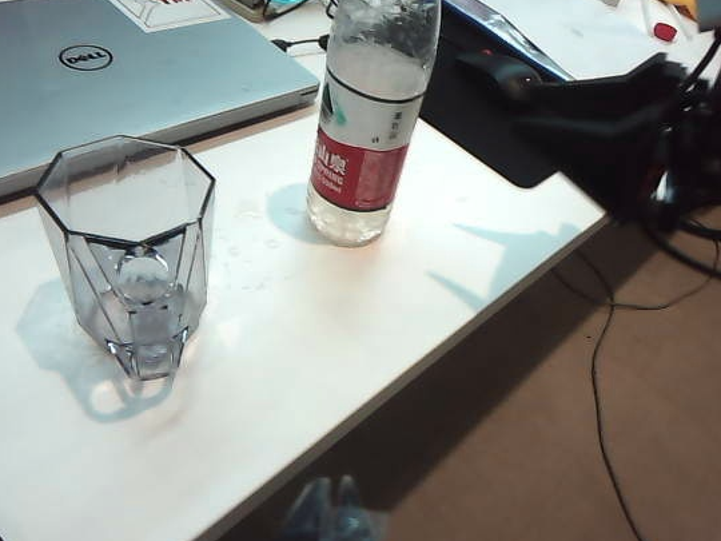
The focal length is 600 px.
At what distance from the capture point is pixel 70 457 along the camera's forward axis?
31.1 cm

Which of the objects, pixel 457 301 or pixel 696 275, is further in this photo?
pixel 696 275

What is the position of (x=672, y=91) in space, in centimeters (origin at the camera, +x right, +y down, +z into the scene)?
(17.5, -10.1, 33.2)

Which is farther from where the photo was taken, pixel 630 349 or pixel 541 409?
pixel 630 349

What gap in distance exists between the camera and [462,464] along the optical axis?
1208 millimetres

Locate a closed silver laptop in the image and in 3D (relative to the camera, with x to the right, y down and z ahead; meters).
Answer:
(102, 74), at (-0.205, -0.156, 0.494)

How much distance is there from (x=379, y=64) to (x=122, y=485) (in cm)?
25.2

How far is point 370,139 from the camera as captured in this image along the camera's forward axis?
367 millimetres

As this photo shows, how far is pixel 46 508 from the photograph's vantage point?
11.55 inches

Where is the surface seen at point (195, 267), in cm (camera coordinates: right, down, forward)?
(-8.5, -0.1, 31.7)

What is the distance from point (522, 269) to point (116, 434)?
0.30 meters

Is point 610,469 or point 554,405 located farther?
point 554,405

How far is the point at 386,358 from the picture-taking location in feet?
1.26

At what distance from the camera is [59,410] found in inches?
12.83

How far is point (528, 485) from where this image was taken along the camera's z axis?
3.944ft

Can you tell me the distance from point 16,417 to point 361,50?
26.1cm

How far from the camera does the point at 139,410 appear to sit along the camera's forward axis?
333mm

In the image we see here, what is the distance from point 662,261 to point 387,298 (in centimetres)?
161.5
